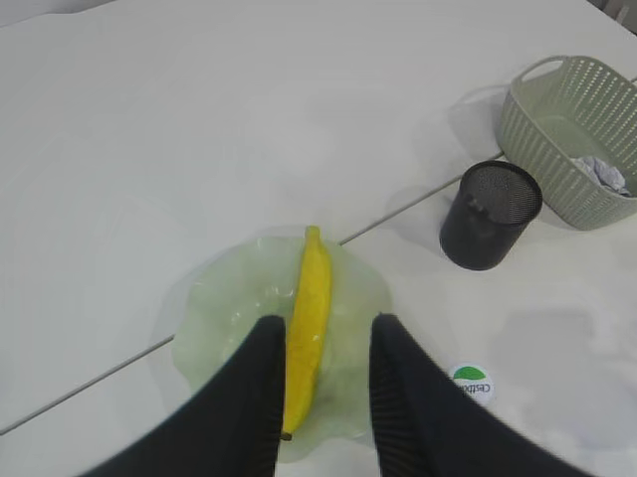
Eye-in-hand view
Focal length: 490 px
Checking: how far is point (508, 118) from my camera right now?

around 620 mm

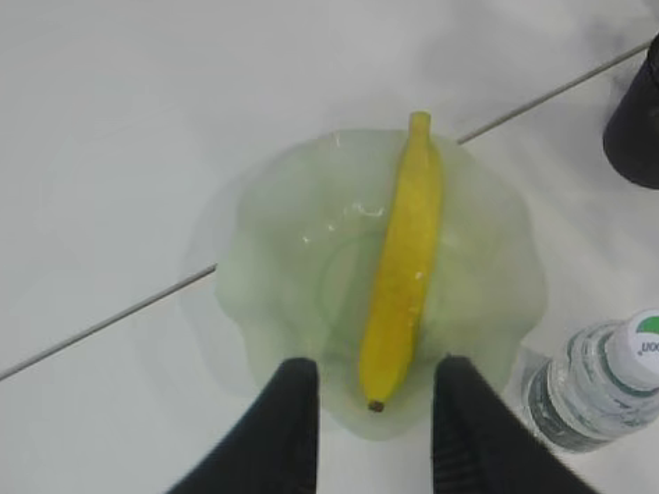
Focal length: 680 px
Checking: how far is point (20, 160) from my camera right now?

around 569 mm

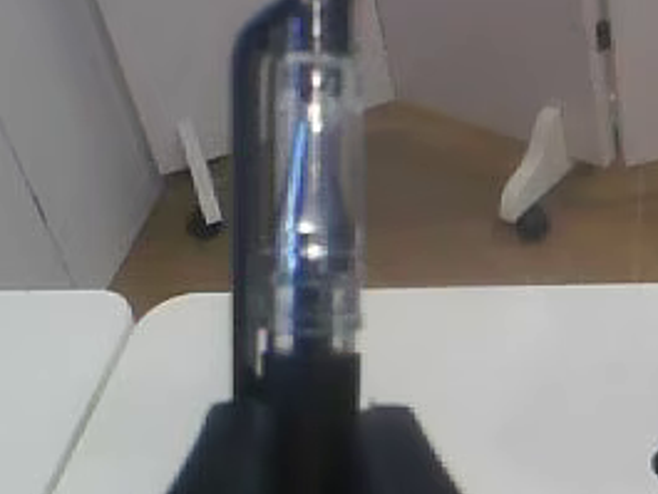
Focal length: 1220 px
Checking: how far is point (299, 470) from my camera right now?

around 106 mm

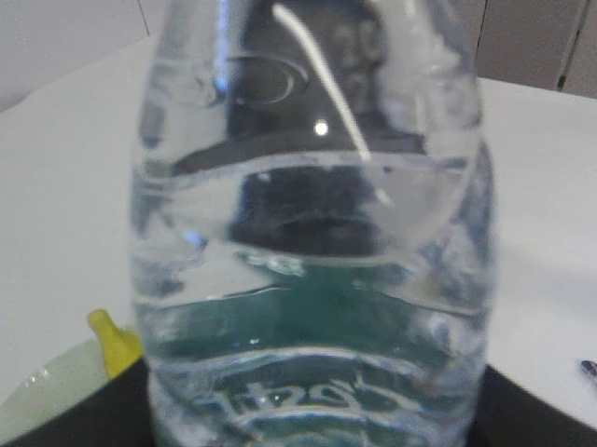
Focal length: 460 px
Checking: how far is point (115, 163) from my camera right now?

around 667 mm

